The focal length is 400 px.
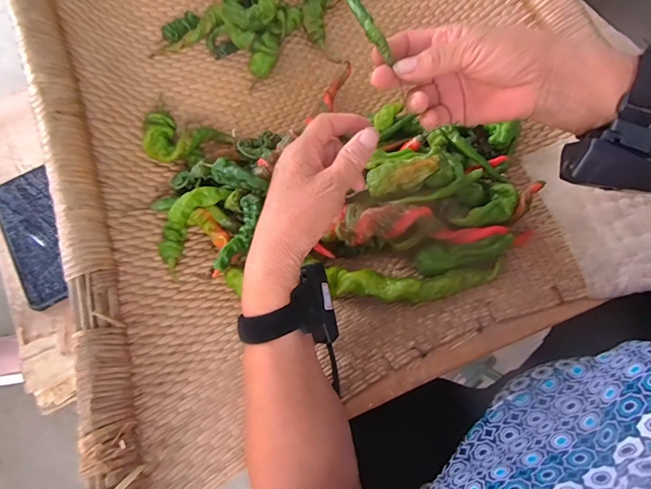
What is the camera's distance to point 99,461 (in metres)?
0.296

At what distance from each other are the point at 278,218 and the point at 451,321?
8.26 inches

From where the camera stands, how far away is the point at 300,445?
279 millimetres

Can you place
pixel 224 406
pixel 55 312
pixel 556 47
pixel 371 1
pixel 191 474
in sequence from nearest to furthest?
pixel 556 47
pixel 191 474
pixel 224 406
pixel 55 312
pixel 371 1

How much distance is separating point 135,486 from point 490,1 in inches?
24.59

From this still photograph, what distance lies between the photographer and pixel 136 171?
0.439m

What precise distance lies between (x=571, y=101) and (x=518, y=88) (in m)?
0.040

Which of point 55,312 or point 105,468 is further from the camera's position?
point 55,312

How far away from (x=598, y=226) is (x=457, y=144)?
0.173 m

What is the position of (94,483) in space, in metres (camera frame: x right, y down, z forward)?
(-0.167, 0.173, 0.292)

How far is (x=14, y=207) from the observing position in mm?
460

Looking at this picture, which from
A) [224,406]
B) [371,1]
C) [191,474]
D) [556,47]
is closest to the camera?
[556,47]

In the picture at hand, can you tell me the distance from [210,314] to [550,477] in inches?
12.14

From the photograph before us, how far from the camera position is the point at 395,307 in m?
0.404

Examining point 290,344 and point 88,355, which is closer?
point 290,344

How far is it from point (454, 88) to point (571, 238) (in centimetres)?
21.7

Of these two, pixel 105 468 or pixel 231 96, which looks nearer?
pixel 105 468

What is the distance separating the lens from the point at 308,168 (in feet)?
0.971

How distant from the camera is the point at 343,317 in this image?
0.398 metres

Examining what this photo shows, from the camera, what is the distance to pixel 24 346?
403 millimetres

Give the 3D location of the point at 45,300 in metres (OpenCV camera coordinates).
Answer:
(-0.294, 0.058, 0.422)

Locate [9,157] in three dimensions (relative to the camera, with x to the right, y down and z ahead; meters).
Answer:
(-0.389, -0.107, 0.495)

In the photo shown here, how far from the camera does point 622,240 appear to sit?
1.364 feet
